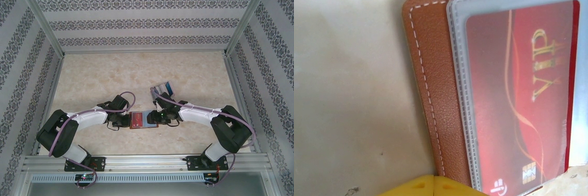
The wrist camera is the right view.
The end effector reaches the red VIP credit card at (524, 89) with its fingertips after moving 38 millimetres right, 43 millimetres up and 12 millimetres forward.
